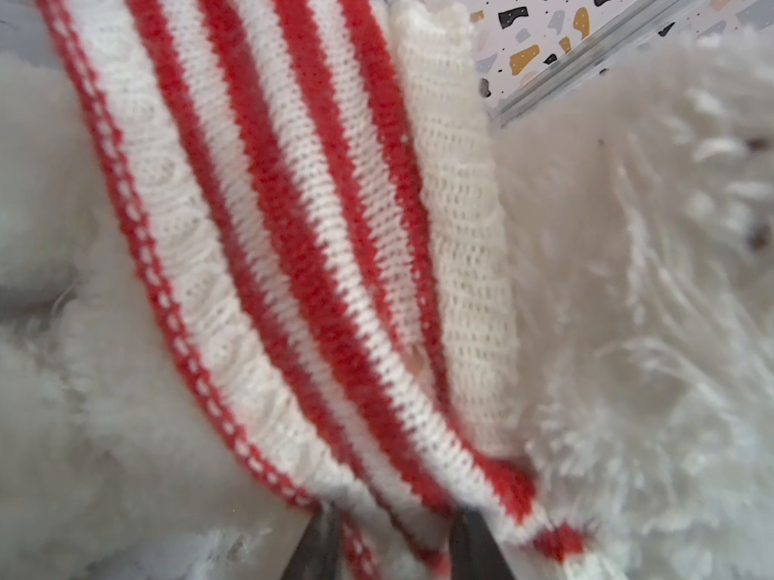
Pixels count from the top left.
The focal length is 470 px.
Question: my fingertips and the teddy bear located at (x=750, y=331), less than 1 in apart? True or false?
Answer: False.

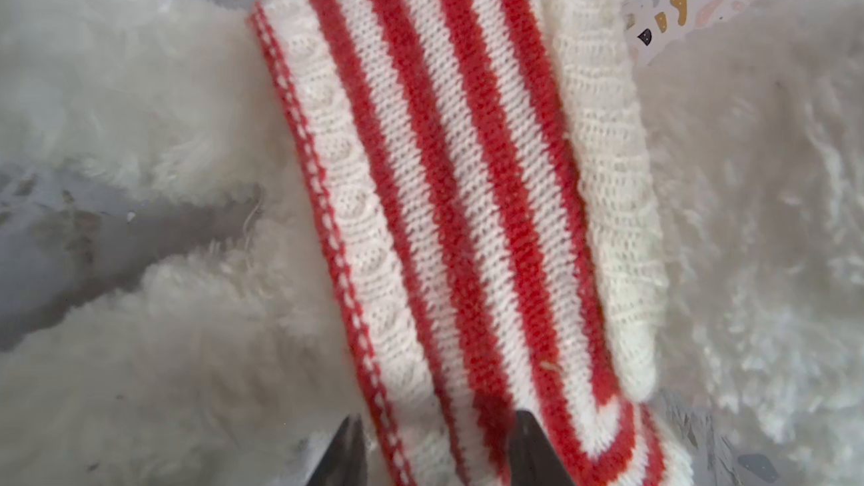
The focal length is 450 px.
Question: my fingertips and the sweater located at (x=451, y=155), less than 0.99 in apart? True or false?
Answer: False.

